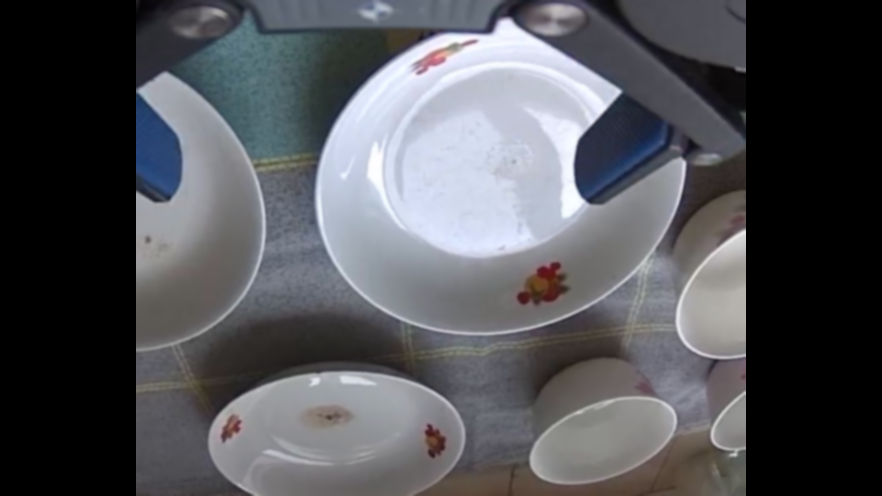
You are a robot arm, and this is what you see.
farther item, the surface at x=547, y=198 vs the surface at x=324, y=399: the surface at x=324, y=399
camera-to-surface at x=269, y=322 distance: 35.4 centimeters
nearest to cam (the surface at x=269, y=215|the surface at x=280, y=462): the surface at x=269, y=215
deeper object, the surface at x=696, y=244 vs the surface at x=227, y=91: the surface at x=696, y=244
